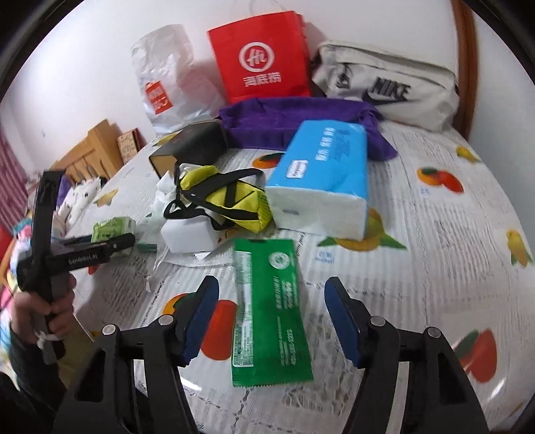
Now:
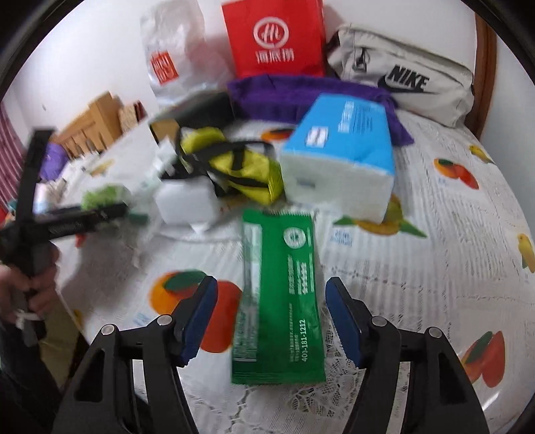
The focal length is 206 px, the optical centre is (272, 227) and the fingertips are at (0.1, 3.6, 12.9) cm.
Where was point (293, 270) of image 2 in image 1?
[279, 288]
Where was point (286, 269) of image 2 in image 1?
[272, 288]
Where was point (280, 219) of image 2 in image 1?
[267, 245]
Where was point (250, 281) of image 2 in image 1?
[243, 300]
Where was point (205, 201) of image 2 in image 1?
[204, 232]
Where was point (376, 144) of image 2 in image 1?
[352, 169]
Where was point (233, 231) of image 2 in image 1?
[230, 258]
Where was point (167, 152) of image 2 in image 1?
[167, 184]
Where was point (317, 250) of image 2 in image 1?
[301, 270]
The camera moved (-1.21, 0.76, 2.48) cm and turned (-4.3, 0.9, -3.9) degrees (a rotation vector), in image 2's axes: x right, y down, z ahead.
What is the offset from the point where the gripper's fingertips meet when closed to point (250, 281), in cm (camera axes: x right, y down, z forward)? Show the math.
In image 1: (243, 300)
Lens distortion: too large to triangulate
Estimated depth ≈ 13.3 cm
Right of the camera = (x - centre x) × depth / focal length = (250 - 272) × 13.3 / 206 = -1.4 cm
Down from the camera = (y - centre y) × depth / focal length = (281 - 227) × 13.3 / 206 = 3.5 cm
From the fingertips = (right, down, depth) - fingertips = (-1.4, 3.5, 13.3) - (0.1, 3.6, 12.9) = (-1.5, -0.1, 0.4) cm
If I closed now, would that point be between the fingertips? yes
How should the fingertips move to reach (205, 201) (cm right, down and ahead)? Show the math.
In image 1: (204, 232)
Lens distortion: too large to triangulate
Estimated depth ≈ 14.7 cm
Right of the camera ≈ -5.0 cm
Down from the camera ≈ -1.9 cm
From the fingertips = (right, down, depth) - fingertips = (-5.0, -1.9, 14.7) - (0.1, 3.6, 12.9) = (-5.1, -5.5, 1.8) cm
If I closed now, would that point be between the fingertips? no
